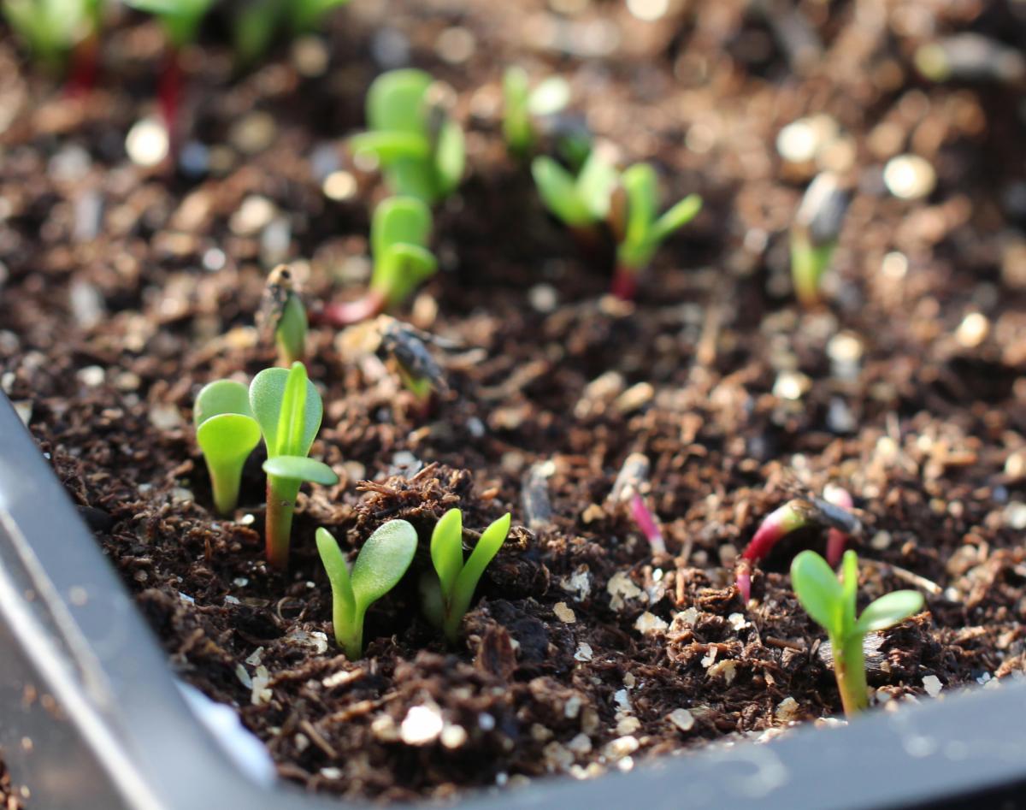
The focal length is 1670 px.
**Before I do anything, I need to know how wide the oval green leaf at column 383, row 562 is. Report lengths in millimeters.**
6 millimetres.

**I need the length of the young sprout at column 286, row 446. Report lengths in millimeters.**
25 millimetres.

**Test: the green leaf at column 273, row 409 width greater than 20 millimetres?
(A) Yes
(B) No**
(B) No

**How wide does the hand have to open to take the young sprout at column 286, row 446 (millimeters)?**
8 millimetres.

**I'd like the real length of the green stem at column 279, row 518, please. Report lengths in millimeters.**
11 millimetres.

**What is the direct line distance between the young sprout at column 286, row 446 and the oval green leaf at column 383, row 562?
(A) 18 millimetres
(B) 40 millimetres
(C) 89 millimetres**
(A) 18 millimetres

